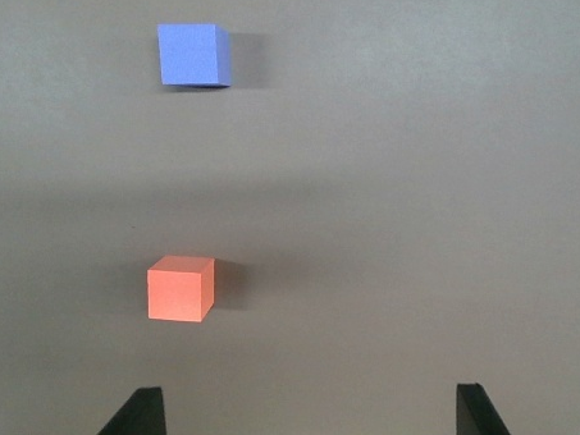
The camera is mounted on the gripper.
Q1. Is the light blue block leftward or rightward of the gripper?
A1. left

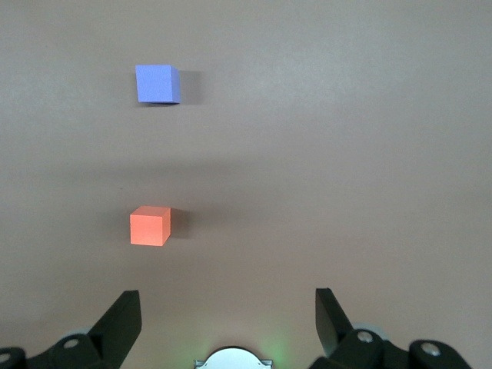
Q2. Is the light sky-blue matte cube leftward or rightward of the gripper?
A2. left

